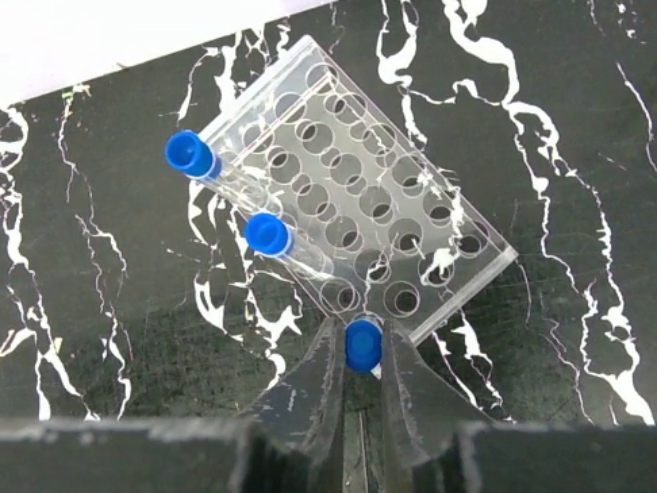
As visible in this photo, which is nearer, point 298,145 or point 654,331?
point 654,331

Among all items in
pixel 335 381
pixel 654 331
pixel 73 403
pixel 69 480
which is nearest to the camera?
pixel 69 480

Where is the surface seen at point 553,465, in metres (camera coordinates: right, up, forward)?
(0.014, -0.013, 0.031)

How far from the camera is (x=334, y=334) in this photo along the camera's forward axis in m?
0.130

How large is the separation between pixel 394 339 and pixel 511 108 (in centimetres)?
16.8

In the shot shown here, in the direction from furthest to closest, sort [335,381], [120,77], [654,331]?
[120,77], [654,331], [335,381]

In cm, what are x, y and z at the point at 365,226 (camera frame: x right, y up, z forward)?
(1.8, 0.9, 25.1)

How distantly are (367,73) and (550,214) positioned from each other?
0.370ft

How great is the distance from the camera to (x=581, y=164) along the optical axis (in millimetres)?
237

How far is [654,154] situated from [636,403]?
112 mm

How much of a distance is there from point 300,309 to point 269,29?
146 millimetres

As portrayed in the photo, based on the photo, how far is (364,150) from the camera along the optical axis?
256 millimetres

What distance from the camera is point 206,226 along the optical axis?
0.273 metres

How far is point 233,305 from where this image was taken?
0.264 metres

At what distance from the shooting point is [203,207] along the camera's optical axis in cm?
27.5

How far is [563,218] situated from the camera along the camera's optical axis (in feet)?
0.771

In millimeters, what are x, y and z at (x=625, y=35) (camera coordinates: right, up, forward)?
(139, 100, 240)

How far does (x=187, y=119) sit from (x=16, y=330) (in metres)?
0.142

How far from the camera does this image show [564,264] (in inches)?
9.14

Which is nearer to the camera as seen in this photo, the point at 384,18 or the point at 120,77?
the point at 384,18

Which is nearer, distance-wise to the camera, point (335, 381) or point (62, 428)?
point (62, 428)

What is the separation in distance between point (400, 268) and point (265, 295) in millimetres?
68

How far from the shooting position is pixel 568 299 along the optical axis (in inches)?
9.04
